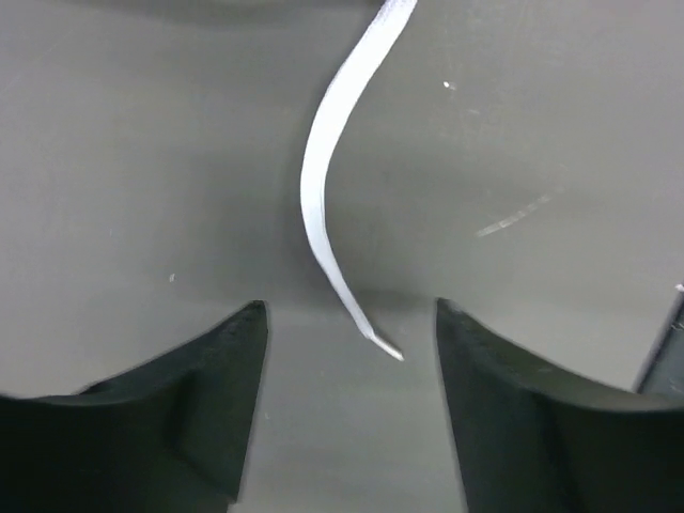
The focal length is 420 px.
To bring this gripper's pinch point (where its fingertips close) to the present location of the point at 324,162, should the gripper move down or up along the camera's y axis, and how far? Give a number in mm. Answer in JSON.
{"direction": "up", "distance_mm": 51}

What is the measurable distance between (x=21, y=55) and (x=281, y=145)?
0.291 ft

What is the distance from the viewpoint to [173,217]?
0.499ft

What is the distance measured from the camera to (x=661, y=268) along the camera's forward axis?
148 millimetres

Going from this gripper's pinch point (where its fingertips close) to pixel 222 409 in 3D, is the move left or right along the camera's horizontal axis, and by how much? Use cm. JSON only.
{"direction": "left", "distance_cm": 3.1}

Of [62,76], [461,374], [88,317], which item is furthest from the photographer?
[88,317]

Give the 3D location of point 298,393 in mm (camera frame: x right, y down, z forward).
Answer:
(-21, 58, 178)

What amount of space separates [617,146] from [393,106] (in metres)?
0.074

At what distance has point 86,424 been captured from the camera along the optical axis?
50 mm

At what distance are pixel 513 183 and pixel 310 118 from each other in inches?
2.81

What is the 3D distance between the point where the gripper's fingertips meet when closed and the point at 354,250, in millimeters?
22

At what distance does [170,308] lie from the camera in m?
0.166

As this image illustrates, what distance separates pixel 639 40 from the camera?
12.3 cm

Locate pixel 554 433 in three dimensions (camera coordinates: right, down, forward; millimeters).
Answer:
(31, 26, 62)

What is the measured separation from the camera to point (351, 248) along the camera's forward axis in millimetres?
152

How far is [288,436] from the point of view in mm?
187

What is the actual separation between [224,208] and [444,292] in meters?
0.086

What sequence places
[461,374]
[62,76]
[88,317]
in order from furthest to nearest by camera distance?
[88,317], [62,76], [461,374]

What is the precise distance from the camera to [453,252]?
15.1cm

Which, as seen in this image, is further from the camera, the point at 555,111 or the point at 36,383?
the point at 36,383

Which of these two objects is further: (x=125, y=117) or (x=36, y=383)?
(x=36, y=383)

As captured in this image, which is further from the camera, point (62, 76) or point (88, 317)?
point (88, 317)

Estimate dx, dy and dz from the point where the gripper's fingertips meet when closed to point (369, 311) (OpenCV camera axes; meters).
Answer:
(0.007, 0.002, 0.012)

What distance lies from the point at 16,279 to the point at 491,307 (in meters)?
0.188

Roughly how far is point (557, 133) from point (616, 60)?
0.025 metres

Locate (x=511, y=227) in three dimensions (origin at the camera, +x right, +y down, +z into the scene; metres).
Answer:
(0.057, -0.011, 0.146)

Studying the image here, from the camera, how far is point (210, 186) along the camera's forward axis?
5.79 inches
